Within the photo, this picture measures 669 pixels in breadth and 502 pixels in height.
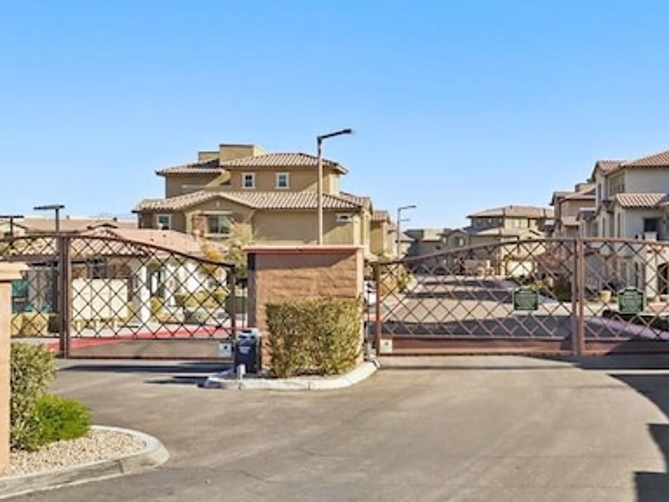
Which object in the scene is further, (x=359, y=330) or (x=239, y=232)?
(x=239, y=232)

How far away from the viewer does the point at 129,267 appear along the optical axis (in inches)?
1439

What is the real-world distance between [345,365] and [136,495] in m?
9.04

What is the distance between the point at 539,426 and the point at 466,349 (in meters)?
8.91

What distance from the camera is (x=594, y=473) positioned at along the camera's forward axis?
386 inches

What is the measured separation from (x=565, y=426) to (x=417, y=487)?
4143 mm

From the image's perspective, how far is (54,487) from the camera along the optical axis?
360 inches

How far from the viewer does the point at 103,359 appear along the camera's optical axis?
21.8m

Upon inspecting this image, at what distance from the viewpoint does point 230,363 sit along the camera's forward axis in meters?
20.6

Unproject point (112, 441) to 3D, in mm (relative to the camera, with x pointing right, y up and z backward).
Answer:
(-2481, -2132, -10982)

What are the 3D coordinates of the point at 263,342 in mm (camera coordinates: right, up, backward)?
(-1320, -1715, -18428)

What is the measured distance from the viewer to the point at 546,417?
44.3ft

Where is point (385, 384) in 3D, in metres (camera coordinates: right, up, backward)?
(0.91, -2.36, -17.33)

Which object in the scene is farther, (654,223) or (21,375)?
(654,223)

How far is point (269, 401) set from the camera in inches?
593

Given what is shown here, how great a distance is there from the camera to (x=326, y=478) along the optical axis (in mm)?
9645

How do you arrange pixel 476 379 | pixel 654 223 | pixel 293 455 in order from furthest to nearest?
pixel 654 223
pixel 476 379
pixel 293 455

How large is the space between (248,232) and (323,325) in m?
45.7

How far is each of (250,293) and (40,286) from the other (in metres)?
18.2

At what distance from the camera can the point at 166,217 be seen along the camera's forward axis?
67157 millimetres

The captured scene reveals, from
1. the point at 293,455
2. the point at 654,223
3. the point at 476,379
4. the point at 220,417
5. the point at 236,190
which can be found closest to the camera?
the point at 293,455

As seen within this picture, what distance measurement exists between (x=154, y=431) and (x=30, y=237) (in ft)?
38.4

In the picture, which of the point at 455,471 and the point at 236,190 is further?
the point at 236,190
